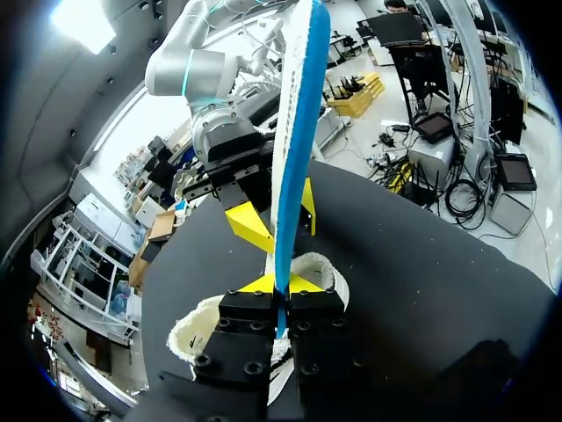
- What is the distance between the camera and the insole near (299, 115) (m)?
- The depth is 0.057 meters.
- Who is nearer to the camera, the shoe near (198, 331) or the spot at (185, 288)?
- Pretty sure it's the shoe near (198, 331).
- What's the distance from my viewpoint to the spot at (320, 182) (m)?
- Depth: 0.319 meters.
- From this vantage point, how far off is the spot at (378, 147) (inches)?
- I'd estimate 54.0 inches.
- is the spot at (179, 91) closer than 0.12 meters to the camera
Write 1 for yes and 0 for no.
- 0
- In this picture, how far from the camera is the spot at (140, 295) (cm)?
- About 215.2 centimeters from the camera.
